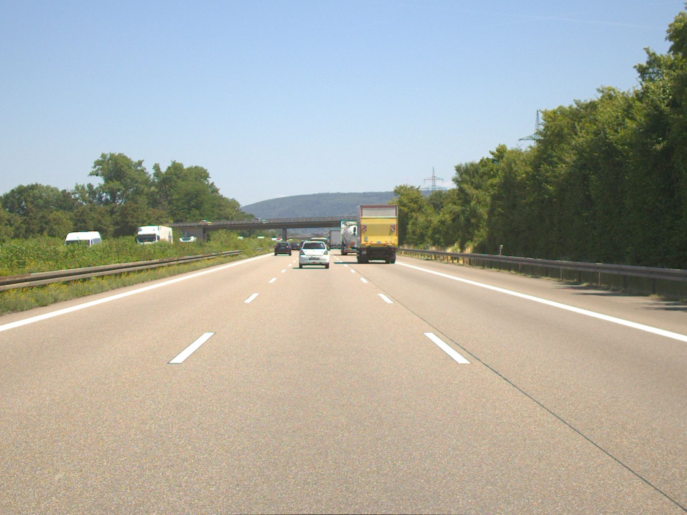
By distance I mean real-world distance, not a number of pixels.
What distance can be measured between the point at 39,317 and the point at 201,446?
17414 millimetres

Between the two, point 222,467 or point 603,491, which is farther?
point 222,467

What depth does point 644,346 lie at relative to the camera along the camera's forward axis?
830 inches

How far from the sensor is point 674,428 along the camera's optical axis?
480 inches

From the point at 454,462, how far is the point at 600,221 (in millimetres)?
57468

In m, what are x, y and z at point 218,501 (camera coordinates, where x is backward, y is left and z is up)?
(-8.57, 0.73, -1.41)

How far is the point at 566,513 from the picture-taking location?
324 inches

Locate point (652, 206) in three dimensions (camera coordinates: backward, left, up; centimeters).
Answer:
(-5435, -1139, 189)

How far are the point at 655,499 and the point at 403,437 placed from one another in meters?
2.97

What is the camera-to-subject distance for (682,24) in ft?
152

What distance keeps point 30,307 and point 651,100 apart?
34.5 m

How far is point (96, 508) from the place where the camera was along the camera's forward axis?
8.41 meters

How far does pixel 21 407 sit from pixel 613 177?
48773 mm

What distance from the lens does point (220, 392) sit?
1468 cm

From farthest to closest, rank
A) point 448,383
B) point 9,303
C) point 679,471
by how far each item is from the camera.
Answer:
point 9,303, point 448,383, point 679,471

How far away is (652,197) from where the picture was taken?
54.3 metres

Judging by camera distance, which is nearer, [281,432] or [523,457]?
[523,457]

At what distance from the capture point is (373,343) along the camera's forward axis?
71.5ft

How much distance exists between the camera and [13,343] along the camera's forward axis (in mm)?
21027

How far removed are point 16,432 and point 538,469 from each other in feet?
13.9

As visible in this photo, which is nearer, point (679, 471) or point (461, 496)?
point (461, 496)

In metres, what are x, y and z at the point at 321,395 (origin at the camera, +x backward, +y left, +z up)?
(-14.40, 0.22, -1.34)

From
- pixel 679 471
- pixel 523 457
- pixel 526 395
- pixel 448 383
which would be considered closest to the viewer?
pixel 679 471
